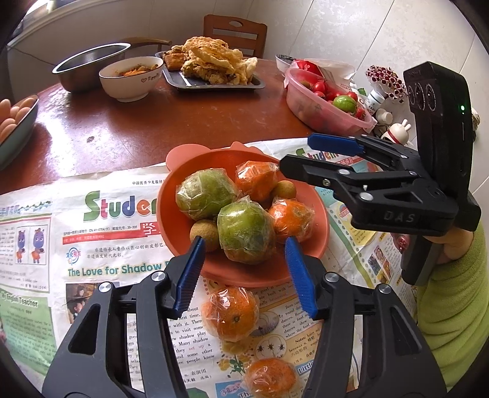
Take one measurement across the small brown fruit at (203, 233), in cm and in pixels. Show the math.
True size ~ 2.4 cm
Opposite edges: (201, 219), (206, 251)
Apparent size = sqrt((206 - 201)**2 + (251 - 219)**2) = 32 px
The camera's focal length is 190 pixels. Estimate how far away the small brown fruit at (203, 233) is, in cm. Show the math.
Distance = focal length * true size / apparent size = 190 * 2.4 / 32 = 14.2 cm
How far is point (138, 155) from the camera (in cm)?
19.1
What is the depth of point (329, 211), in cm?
22.0
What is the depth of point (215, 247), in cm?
14.1
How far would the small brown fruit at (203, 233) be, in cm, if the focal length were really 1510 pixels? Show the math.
Distance = focal length * true size / apparent size = 1510 * 2.4 / 32 = 113.2 cm
